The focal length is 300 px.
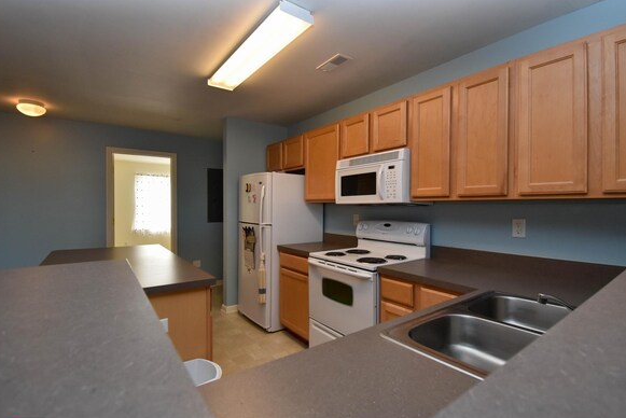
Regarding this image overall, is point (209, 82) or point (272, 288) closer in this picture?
point (209, 82)

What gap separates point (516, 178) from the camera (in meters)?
1.64

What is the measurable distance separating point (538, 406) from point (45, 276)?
1068mm

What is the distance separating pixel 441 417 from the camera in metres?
0.27

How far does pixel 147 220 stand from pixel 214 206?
2201 mm

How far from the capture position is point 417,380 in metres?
0.66

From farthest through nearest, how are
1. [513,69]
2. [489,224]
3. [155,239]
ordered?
1. [155,239]
2. [489,224]
3. [513,69]

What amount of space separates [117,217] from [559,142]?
686 centimetres

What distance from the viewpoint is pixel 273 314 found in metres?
3.04

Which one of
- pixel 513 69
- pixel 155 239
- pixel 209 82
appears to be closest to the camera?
pixel 513 69

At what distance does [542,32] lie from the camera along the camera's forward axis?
1.83 meters

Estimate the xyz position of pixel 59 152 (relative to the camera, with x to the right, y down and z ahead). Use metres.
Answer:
(-3.14, -0.70, 3.79)

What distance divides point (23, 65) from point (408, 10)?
9.28 feet

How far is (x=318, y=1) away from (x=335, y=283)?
1772 mm

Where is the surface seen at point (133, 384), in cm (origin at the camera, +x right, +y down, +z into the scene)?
(-19, 19, 33)

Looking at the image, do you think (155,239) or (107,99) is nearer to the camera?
(107,99)

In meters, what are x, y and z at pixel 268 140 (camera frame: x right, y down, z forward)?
(-0.57, -0.88, 3.94)

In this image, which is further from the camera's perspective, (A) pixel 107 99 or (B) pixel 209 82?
(A) pixel 107 99

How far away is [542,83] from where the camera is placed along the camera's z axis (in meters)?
1.55

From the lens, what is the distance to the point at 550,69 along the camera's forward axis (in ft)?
5.02

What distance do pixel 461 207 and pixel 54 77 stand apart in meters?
3.45

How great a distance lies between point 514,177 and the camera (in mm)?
1651

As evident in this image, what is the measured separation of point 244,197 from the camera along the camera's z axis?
3.43 m
